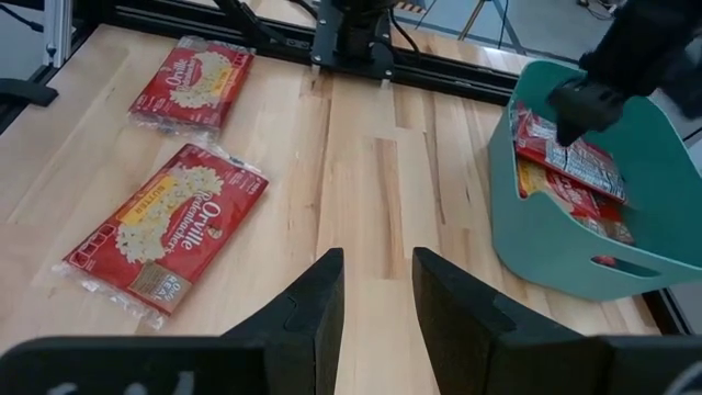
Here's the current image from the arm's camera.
**How far does the red popcorn bag seen at (139, 261) extend at its longest? No need to be exact.**
0.17 metres

**I'd like the distance from the camera to the red popcorn bag seen at (139, 261). No need to be exact.**
0.30 metres

